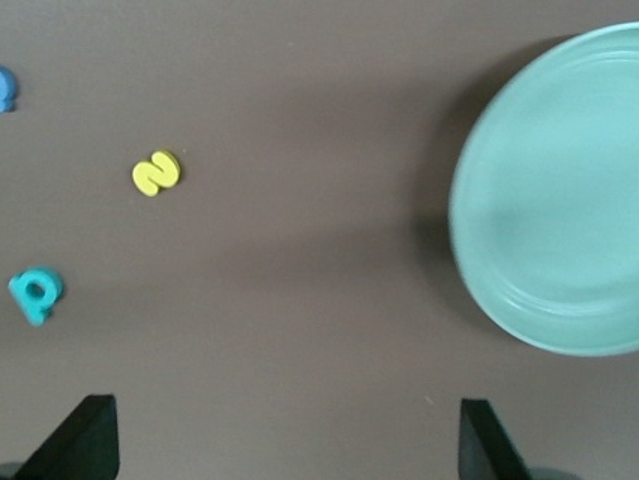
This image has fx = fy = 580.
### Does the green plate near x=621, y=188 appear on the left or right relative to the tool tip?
right

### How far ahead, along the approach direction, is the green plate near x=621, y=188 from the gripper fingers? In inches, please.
approx. 7 inches

